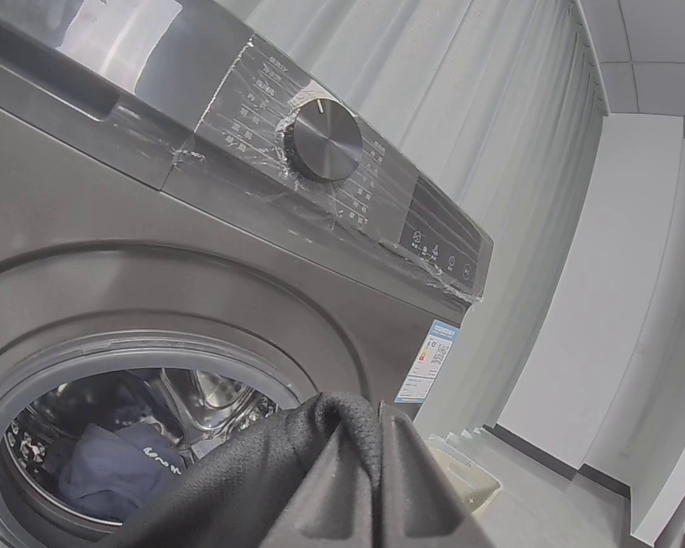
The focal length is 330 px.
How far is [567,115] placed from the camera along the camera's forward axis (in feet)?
5.512

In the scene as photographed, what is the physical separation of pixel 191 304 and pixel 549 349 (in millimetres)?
2580

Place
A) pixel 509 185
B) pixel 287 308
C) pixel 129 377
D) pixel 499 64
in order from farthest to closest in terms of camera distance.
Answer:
pixel 509 185, pixel 499 64, pixel 129 377, pixel 287 308

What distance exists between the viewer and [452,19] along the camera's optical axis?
92.4 cm

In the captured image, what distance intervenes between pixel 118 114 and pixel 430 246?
0.914ft

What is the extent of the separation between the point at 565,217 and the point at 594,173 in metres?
0.711

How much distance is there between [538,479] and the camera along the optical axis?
1721 mm

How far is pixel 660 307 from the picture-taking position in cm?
171.9

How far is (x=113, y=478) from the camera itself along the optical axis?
1.107 feet

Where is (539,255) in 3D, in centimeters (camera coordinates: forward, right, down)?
(185.6, 125.4, -9.9)

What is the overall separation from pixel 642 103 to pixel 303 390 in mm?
3383

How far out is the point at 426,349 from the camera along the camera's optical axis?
0.377 metres

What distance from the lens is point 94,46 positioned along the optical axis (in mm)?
125

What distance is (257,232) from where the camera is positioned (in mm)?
220

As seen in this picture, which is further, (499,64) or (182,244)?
(499,64)

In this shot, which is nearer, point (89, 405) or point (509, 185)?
point (89, 405)

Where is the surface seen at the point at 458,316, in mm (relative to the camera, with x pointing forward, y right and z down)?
(398, 146, 56)
